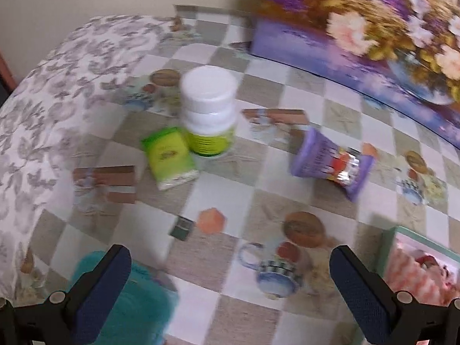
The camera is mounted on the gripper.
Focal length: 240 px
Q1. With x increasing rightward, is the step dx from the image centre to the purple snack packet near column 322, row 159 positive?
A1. yes

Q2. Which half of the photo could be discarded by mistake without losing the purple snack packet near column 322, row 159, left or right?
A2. left

